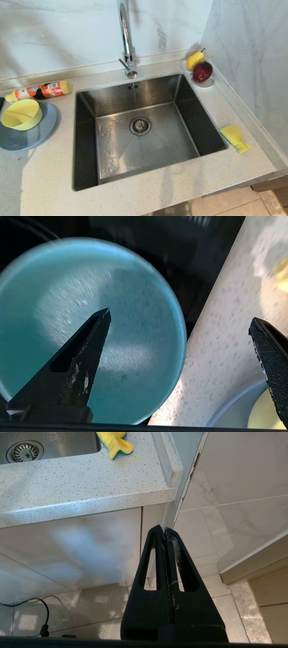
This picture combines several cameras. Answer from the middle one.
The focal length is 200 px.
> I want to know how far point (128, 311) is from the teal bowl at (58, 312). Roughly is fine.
Roughly 6cm.
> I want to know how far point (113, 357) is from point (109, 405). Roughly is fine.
Roughly 4cm.
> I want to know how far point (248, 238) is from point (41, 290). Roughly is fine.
Roughly 17cm.
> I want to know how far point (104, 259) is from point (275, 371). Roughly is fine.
Roughly 14cm.
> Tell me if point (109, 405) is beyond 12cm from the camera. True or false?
True.
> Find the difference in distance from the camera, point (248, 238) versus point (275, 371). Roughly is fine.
Roughly 7cm.
